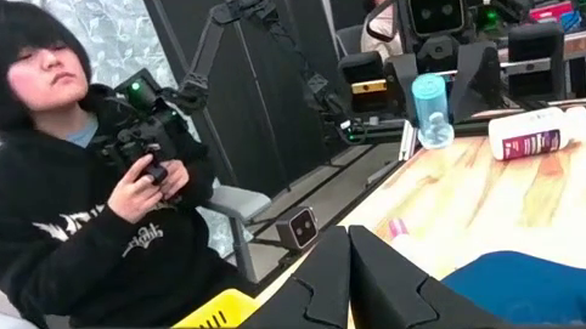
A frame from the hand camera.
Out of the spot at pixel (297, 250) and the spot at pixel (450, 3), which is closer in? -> The spot at pixel (450, 3).
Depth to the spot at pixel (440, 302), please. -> 0.063 metres.
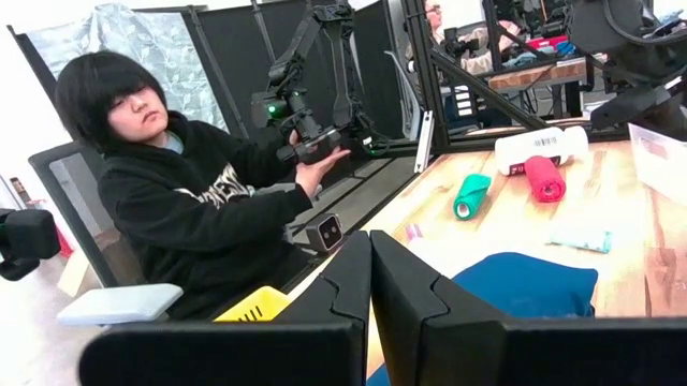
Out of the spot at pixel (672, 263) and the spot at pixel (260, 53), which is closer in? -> The spot at pixel (672, 263).
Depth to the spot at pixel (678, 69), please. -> 0.388 metres.
